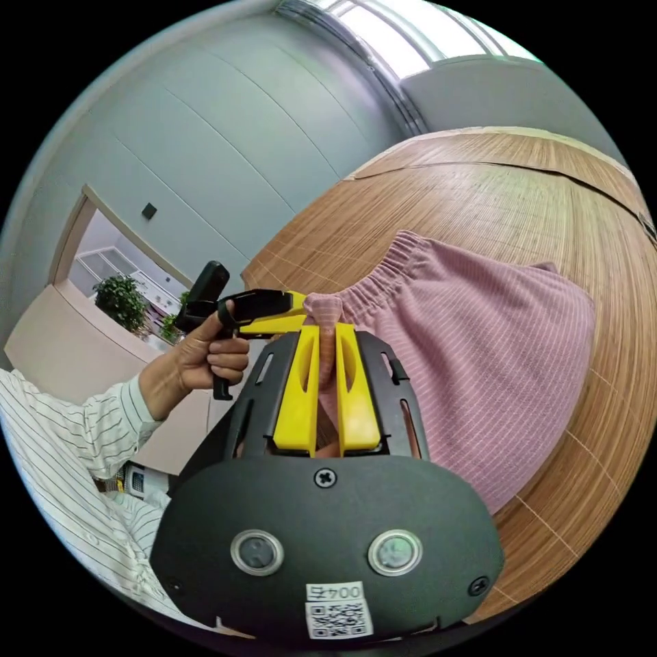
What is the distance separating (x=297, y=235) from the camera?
30.71 inches

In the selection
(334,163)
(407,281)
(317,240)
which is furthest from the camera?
(334,163)

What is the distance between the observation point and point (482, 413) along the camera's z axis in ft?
0.430

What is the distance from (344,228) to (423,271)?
1.311ft

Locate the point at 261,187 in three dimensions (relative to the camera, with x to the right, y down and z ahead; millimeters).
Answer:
(-602, -1238, 1268)

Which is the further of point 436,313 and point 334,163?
point 334,163

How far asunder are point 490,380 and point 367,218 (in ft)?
1.710

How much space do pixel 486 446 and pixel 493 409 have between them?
3.3 centimetres

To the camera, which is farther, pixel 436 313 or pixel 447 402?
pixel 436 313

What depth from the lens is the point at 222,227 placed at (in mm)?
1279

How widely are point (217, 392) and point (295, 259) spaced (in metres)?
0.527

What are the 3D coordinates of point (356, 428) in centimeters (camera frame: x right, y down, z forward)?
(0.9, 3.4, 6.5)

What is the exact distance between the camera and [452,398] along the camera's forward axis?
0.506 feet

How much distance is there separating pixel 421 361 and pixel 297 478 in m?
0.183

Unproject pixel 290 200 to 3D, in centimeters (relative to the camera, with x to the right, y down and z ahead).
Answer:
(-37.3, -118.5, 144.1)

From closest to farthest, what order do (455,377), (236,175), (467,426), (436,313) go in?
1. (467,426)
2. (455,377)
3. (436,313)
4. (236,175)

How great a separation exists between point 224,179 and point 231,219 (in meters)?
0.358

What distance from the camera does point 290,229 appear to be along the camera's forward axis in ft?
2.892

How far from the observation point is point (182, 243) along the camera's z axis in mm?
1165

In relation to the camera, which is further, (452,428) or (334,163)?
(334,163)

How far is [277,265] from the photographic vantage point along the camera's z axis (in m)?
0.699

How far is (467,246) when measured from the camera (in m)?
0.253

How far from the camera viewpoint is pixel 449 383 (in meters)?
0.162
